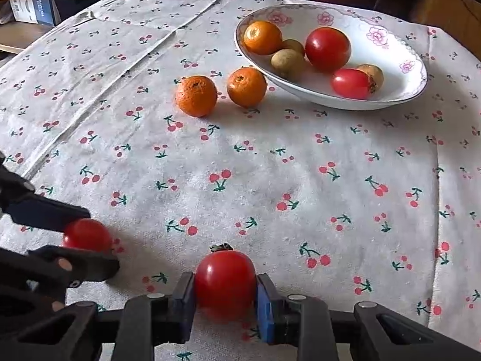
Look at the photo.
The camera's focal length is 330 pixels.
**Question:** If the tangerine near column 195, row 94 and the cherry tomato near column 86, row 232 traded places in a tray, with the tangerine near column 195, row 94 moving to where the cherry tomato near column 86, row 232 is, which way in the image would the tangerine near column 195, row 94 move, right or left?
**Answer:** Left.

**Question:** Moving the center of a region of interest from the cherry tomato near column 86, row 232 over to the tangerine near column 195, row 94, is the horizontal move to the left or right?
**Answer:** Right.

